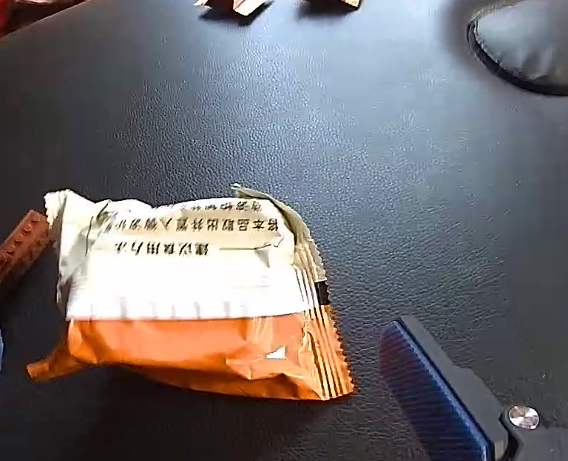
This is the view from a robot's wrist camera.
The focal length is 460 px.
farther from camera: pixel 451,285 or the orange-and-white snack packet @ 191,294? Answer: pixel 451,285
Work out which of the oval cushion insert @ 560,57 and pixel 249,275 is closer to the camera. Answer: pixel 249,275
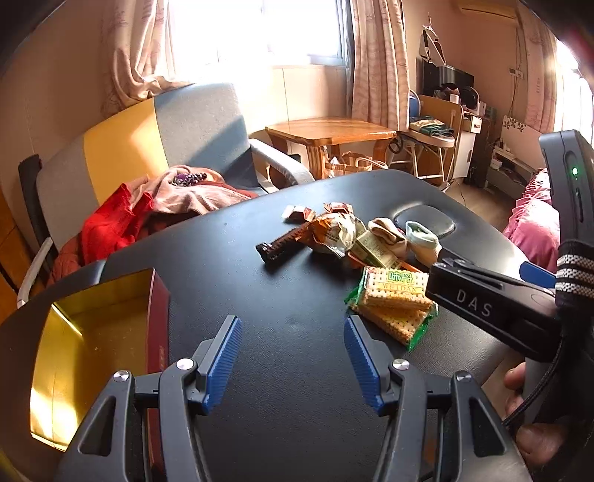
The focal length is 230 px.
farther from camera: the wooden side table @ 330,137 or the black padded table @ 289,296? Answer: wooden side table
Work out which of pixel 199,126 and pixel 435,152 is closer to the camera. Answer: pixel 199,126
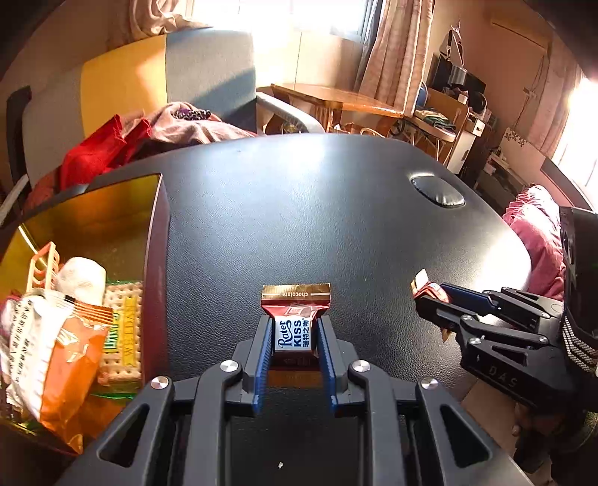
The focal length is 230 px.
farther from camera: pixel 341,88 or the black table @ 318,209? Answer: pixel 341,88
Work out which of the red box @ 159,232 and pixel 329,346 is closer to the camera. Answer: pixel 329,346
